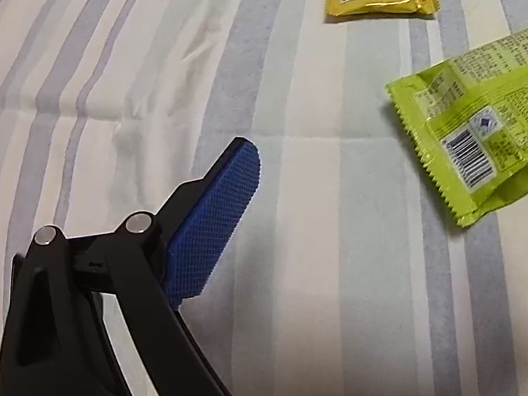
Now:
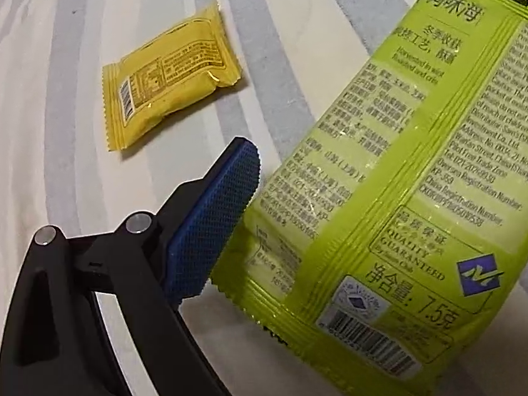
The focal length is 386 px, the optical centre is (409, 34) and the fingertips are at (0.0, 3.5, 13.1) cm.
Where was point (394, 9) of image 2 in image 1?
out of view
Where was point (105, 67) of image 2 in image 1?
out of view
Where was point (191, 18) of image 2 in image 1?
out of view
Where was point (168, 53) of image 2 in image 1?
out of view
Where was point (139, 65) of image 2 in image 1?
out of view
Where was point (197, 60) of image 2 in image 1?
out of view
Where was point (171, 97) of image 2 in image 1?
[385, 1]
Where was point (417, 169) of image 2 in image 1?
out of view
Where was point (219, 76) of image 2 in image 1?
[421, 5]
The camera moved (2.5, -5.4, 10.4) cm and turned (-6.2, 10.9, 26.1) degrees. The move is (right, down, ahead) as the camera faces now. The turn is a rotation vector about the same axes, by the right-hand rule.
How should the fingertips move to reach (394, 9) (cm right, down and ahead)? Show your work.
Match in image 1: out of view, so can't triangulate
Depth by eye ≈ 17.2 cm
Right of the camera = (x - centre x) * depth / focal length = (394 - 409) * 17.2 / 386 = -0.7 cm
Down from the camera = (y - centre y) * depth / focal length = (9 - 34) * 17.2 / 386 = -1.1 cm
From the fingertips = (right, down, depth) - fingertips = (-0.7, -1.1, 17.2) - (0.0, 3.5, 13.1) = (-0.7, -4.6, 4.1) cm
Between the fingers? no
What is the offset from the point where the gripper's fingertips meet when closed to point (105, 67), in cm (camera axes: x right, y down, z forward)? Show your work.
Match in image 1: out of view, so can't triangulate
Depth by eye ≈ 15.1 cm
Right of the camera ≈ -15.5 cm
Down from the camera ≈ 1.7 cm
From the fingertips = (right, down, depth) - fingertips = (-15.5, 1.7, 15.1) - (0.0, 3.5, 13.1) = (-15.5, -1.8, 2.0) cm
Between the fingers? no
